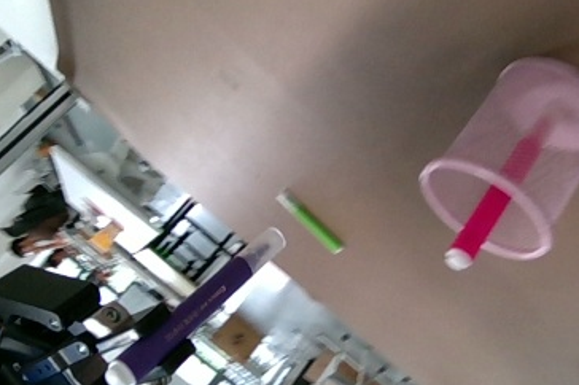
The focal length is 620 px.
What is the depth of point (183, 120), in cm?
96.3
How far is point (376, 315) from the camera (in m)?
1.195
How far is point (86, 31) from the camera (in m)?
0.920
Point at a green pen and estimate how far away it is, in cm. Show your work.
Location: (287, 199)
Edge pixels: (280, 193), (340, 250)
Apparent span = √((340 - 280)² + (250 - 193)²) = 83 px
Real span ≈ 12.9 cm
Distance from the camera = focal length · real span / apparent span = 620 · 12.9 / 83 = 96.4 cm
